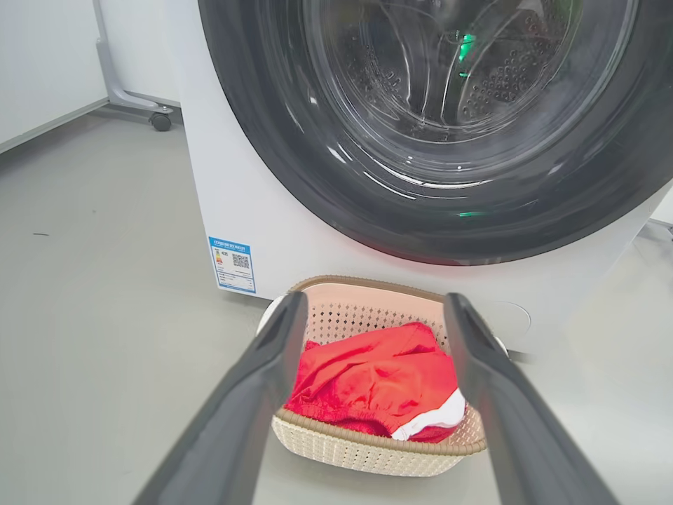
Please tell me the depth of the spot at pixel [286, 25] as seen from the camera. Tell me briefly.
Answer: The camera is 33.0 cm from the spot at pixel [286, 25].
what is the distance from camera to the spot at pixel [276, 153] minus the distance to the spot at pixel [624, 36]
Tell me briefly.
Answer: 13.2 cm farther.
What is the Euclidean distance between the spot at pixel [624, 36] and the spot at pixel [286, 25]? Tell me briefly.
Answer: 29.4 cm or so.
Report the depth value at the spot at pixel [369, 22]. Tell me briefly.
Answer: Roughly 34.3 cm from the viewpoint.
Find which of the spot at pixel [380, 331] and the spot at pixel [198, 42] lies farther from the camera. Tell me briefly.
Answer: The spot at pixel [380, 331].
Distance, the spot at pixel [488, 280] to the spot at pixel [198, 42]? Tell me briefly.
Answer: Straight line: 43.0 cm.
